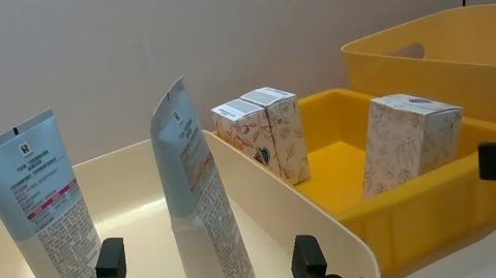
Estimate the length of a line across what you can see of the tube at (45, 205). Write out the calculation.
True size ≈ 6.0 cm
Edge pixels: (5, 226), (80, 188)
Apparent size = √((80 - 5)² + (226 - 188)²) = 84 px
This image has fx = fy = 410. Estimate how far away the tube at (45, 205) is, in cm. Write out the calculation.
Distance = focal length · true size / apparent size = 410 · 6.0 / 84 = 29.3 cm
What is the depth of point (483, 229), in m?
0.32
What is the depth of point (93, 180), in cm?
46.9
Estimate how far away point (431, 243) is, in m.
0.31
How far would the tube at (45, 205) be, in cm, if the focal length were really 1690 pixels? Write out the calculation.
Distance = focal length · true size / apparent size = 1690 · 6.0 / 84 = 120.7 cm
